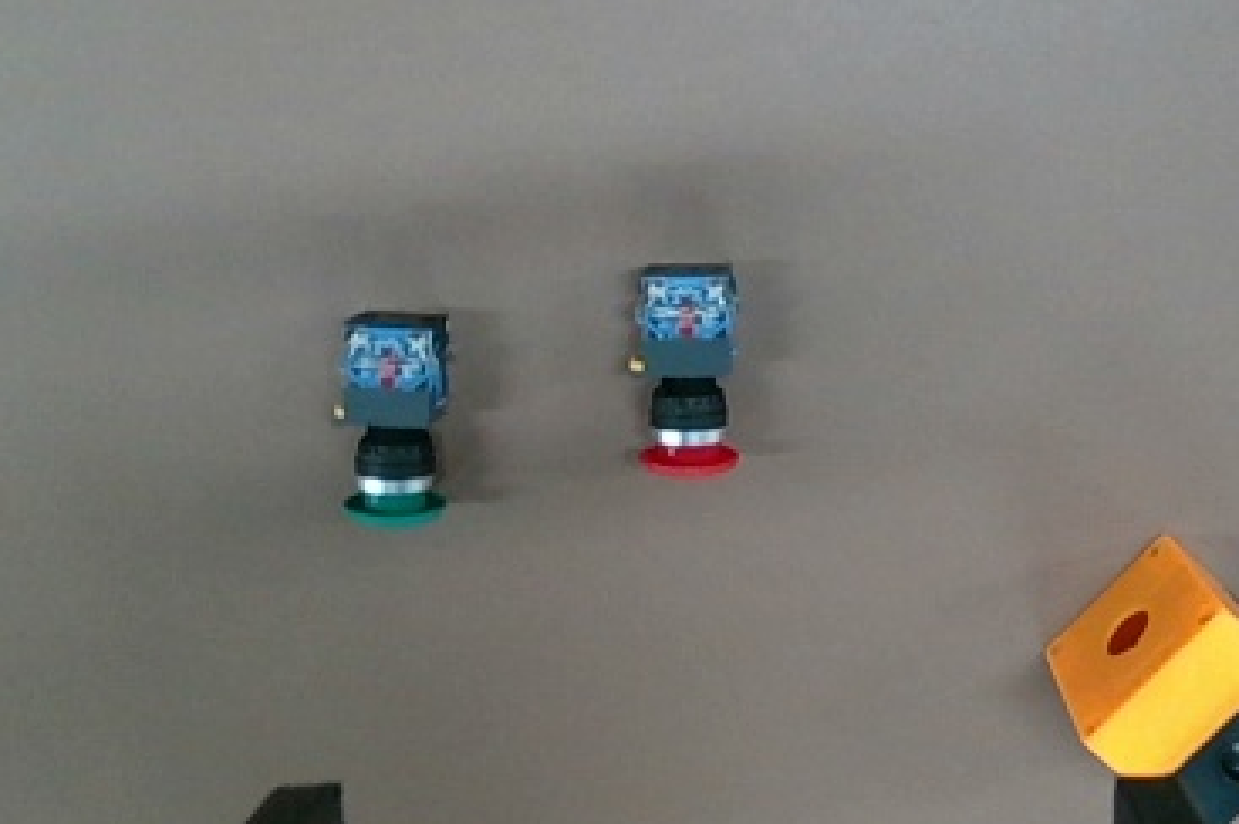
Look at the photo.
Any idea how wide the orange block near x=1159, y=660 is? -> 7.5 cm.
